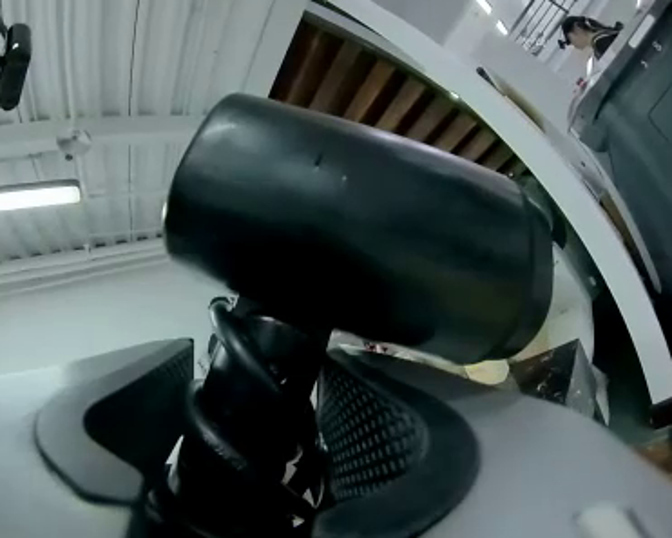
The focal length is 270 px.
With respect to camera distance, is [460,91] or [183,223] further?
[460,91]

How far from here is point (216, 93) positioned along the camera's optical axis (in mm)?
1557

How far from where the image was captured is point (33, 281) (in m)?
1.635

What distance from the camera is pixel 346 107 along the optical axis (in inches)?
77.85

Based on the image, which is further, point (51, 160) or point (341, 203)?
point (51, 160)

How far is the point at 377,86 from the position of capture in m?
1.754

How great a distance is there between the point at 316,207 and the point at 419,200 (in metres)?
0.030

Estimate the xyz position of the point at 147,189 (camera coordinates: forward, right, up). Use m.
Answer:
(1.978, -1.657, 0.674)

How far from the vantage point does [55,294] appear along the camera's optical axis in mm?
1801

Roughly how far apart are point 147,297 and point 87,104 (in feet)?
6.439

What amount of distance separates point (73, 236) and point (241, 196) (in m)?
3.010

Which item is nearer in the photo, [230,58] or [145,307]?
[230,58]

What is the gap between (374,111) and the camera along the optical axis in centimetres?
196.3

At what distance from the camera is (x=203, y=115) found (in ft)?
5.438

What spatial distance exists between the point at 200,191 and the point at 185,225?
12mm

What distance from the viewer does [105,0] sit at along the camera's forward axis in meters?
0.627

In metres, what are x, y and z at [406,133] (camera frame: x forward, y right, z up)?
(2.214, 0.651, 1.128)
